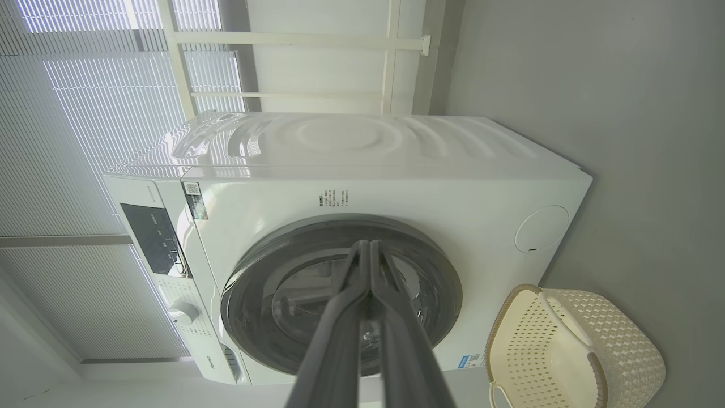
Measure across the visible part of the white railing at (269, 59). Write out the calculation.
True size ≈ 82.9 cm
Edges: (170, 59), (395, 59)
Size in the image = 395 - 170 = 225 px
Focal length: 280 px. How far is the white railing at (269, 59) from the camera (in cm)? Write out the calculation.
Distance from the camera = focal length × true size / size in the image = 280 × 82.9 / 225 = 103.2 cm
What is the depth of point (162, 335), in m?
1.722
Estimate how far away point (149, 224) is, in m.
0.451
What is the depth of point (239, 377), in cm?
70.9
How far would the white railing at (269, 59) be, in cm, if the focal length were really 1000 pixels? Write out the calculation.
Distance from the camera = focal length × true size / size in the image = 1000 × 82.9 / 225 = 368.4 cm
